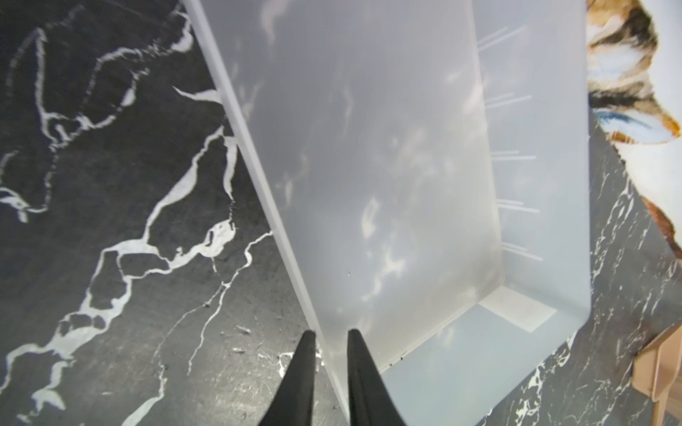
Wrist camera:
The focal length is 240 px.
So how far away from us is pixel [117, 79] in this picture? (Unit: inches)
I'd estimate 3.9in.
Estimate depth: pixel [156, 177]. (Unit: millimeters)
Maybe 107mm.
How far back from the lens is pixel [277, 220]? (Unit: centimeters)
Somewhere near 12.9cm.
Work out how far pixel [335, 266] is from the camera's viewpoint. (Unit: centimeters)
Depth: 14.6cm.
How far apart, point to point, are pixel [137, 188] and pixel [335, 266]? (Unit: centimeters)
About 10.5cm.
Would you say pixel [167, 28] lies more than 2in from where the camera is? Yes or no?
Yes
